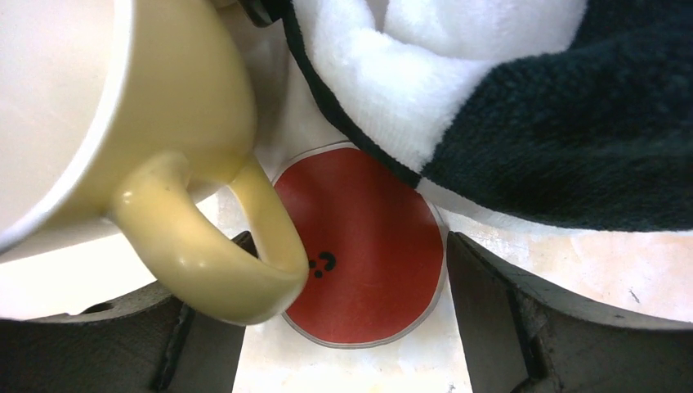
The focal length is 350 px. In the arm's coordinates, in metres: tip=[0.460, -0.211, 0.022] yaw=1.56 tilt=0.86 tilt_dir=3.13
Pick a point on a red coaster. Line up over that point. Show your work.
Red coaster: at (364, 219)
Going straight down, the gripper lands at: (352, 241)
Error right in the image ≈ 0.005 m
Error up in the image ≈ 0.009 m
Image right, in the arm's axes = (cos(yaw), sin(yaw)) = (cos(1.56), sin(1.56)) = (0.011, 1.000)
Image up, in the arm's axes = (-sin(yaw), cos(yaw)) = (-1.000, 0.011)
Move = error right · image right + error up · image up = 0.005 · (0.011, 1.000) + 0.009 · (-1.000, 0.011) = (-0.009, 0.005) m
Goal = tip + move = (0.460, -0.211) + (-0.009, 0.005) = (0.451, -0.206) m
Length of the move = √((-0.009)² + 0.005²) = 0.010 m
Lined up before the move (within 0.02 m)? 0.010 < 0.02, so yes
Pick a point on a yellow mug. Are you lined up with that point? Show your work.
Yellow mug: at (128, 101)
Going straight down, the gripper lands at: (352, 241)
Error right in the image ≈ -0.034 m
Error up in the image ≈ 0.034 m
Image right, in the arm's axes = (cos(yaw), sin(yaw)) = (cos(1.56), sin(1.56)) = (0.011, 1.000)
Image up, in the arm's axes = (-sin(yaw), cos(yaw)) = (-1.000, 0.011)
Move = error right · image right + error up · image up = -0.034 · (0.011, 1.000) + 0.034 · (-1.000, 0.011) = (-0.034, -0.034) m
Goal = tip + move = (0.460, -0.211) + (-0.034, -0.034) = (0.426, -0.245) m
Length of the move = √((-0.034)² + (-0.034)²) = 0.048 m
Lined up (within 0.02 m)? 0.048 ≥ 0.02, so no
